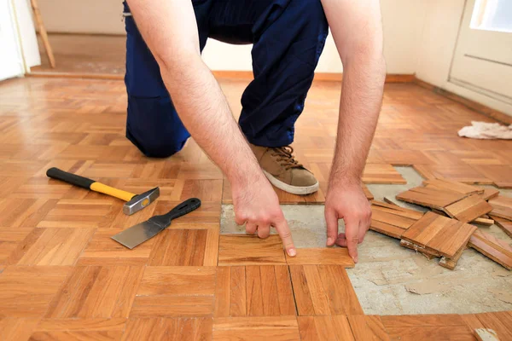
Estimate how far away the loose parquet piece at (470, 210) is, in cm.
108.9
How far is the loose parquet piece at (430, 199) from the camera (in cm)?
115.6
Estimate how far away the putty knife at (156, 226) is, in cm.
95.6
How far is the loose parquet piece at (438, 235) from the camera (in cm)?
94.9
